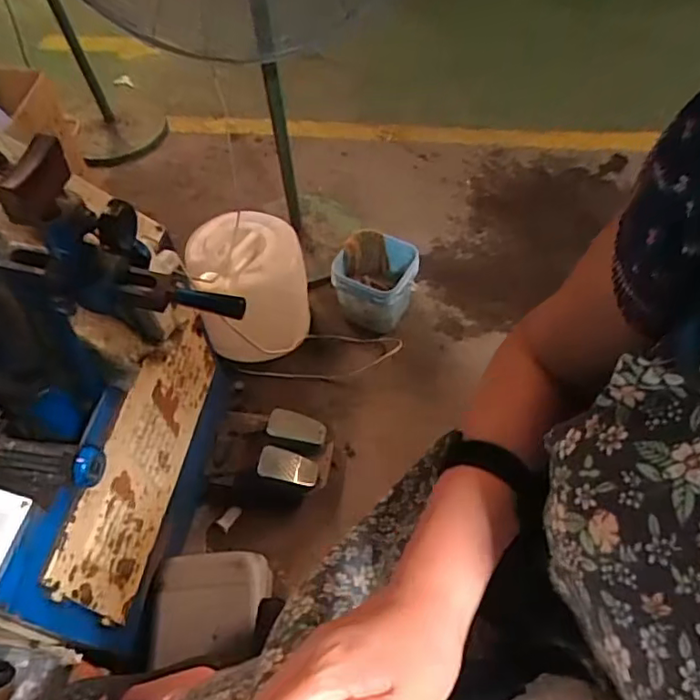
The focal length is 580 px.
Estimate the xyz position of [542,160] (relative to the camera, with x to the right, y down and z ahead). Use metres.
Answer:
(0.740, -0.726, 2.213)

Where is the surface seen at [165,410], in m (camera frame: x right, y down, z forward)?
(-0.355, 0.117, 1.113)

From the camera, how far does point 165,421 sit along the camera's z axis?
1.12 m

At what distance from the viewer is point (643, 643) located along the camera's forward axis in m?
0.25

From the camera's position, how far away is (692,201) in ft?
0.81

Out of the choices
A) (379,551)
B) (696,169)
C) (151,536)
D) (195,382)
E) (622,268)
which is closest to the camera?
(696,169)

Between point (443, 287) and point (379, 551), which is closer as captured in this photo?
point (379, 551)

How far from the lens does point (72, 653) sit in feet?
2.98

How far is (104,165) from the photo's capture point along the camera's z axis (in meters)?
2.29

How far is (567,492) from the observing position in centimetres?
29.2

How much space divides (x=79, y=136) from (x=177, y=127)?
0.39m

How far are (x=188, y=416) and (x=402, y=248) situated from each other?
32.86 inches

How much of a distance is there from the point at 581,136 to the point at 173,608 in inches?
85.24

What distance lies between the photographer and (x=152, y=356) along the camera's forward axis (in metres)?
1.01

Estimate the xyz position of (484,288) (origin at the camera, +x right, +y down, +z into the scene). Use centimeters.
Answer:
(45.7, -20.9, 196.1)

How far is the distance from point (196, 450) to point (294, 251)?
600mm

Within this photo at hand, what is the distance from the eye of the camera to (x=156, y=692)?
2.373 ft

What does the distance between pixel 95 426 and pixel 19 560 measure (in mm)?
206

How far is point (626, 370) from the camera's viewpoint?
0.820 feet

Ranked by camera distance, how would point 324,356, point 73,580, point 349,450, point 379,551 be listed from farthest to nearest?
1. point 324,356
2. point 349,450
3. point 73,580
4. point 379,551

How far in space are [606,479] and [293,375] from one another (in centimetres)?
140.9

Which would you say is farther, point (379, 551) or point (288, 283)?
point (288, 283)
